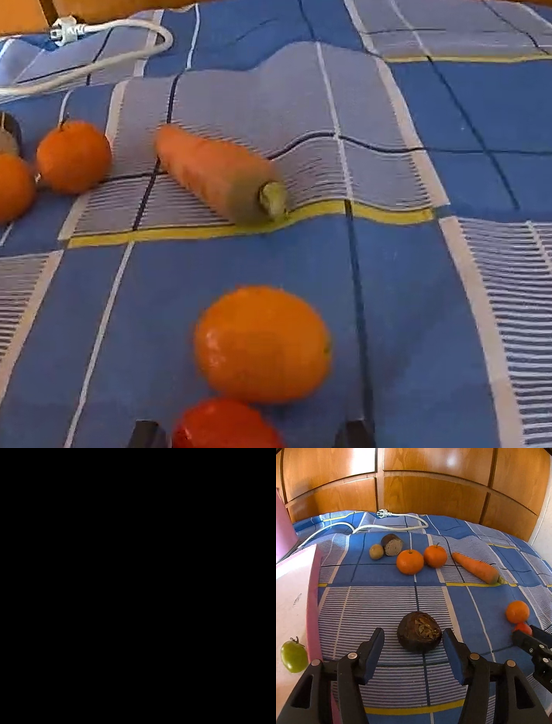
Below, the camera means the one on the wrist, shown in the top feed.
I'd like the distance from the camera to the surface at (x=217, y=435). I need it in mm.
105 mm.
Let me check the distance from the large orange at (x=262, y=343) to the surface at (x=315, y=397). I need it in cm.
2.7 cm.
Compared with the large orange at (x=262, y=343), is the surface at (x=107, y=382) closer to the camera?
Nope.
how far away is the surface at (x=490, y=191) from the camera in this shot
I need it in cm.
19.6 cm.
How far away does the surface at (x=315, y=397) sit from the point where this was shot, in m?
0.133 m.
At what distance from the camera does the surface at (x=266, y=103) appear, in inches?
10.2 in.
